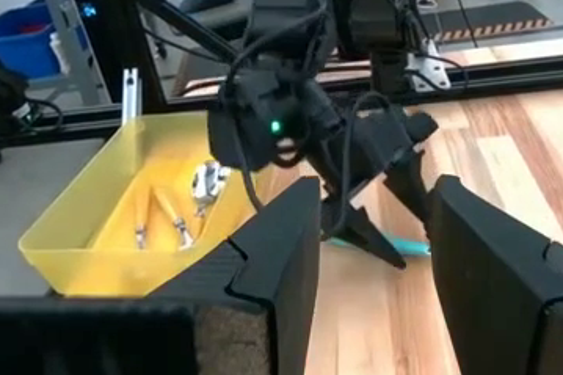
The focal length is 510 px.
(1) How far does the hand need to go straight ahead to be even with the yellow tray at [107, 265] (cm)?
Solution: 29 cm
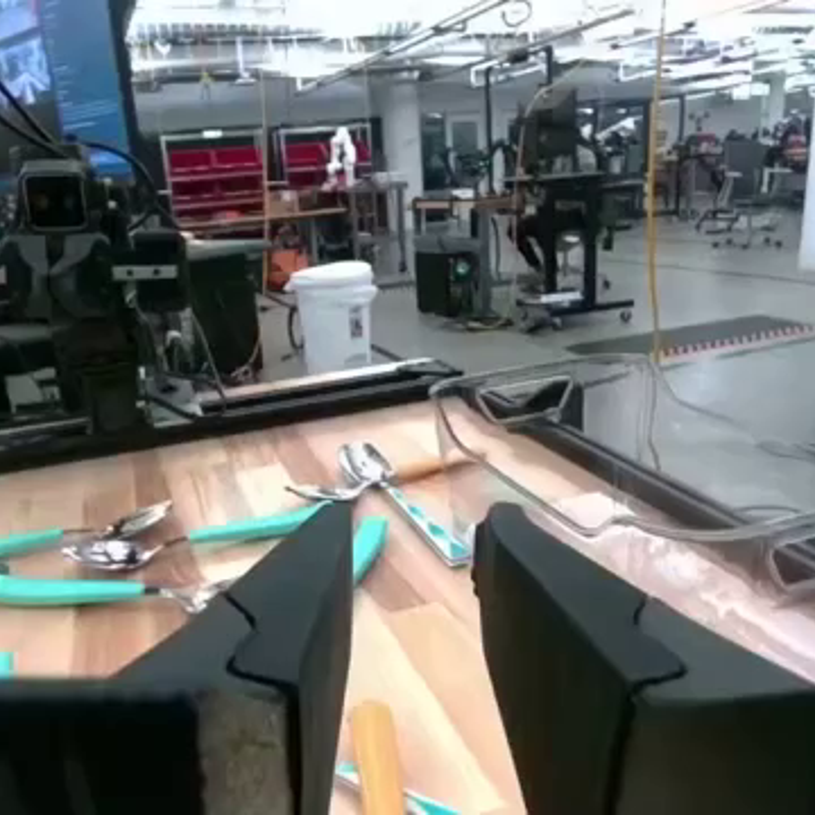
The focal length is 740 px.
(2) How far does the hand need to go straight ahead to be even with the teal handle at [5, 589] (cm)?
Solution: 28 cm
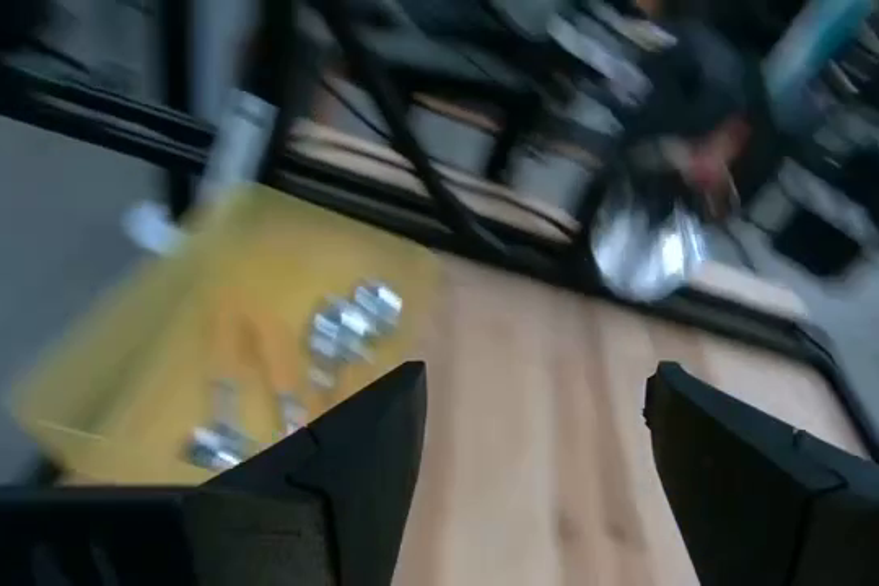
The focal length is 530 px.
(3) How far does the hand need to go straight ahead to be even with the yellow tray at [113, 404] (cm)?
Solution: 20 cm
